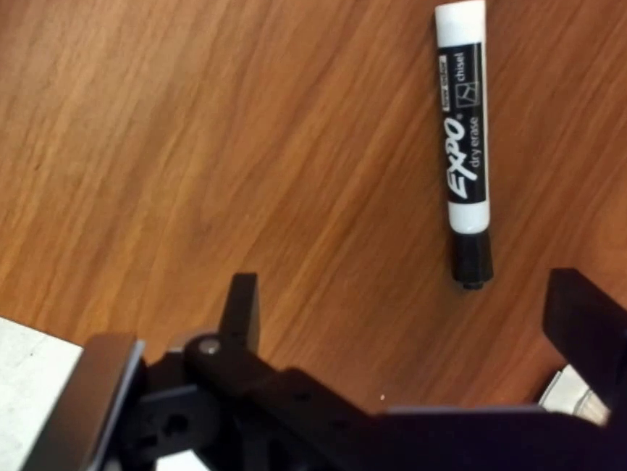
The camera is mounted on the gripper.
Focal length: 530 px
the marker measured length: 120 mm
the marker width (real): 18 mm
